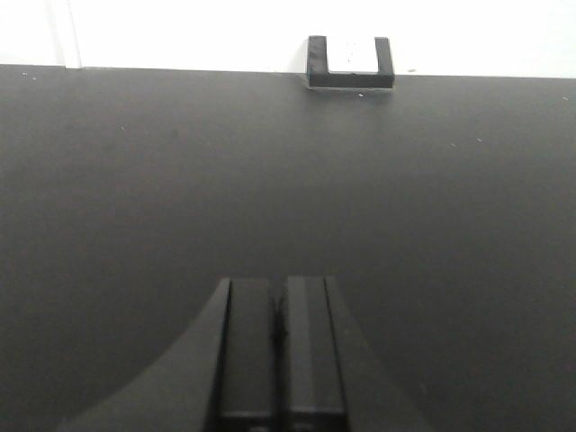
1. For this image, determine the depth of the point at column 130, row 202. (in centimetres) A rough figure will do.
44 cm
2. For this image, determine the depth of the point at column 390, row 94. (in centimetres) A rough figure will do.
76 cm
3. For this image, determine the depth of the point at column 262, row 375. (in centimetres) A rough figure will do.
8 cm
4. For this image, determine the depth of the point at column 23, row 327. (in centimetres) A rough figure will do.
30 cm
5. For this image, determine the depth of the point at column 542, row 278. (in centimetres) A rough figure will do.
36 cm
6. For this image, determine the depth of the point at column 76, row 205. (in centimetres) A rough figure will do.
43 cm
